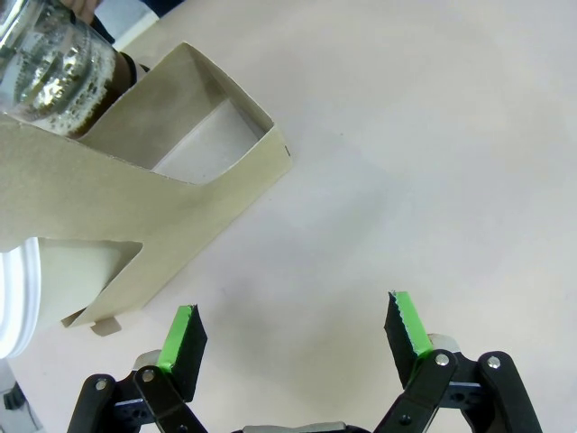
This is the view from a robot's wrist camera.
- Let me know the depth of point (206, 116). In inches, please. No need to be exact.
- approximately 10 in
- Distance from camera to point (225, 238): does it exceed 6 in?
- yes
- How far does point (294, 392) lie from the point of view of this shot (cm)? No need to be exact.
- approximately 23 cm
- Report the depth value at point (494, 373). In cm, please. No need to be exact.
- approximately 8 cm
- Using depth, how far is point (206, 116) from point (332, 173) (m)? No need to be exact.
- approximately 0.12 m
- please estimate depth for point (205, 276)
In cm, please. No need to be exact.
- approximately 25 cm
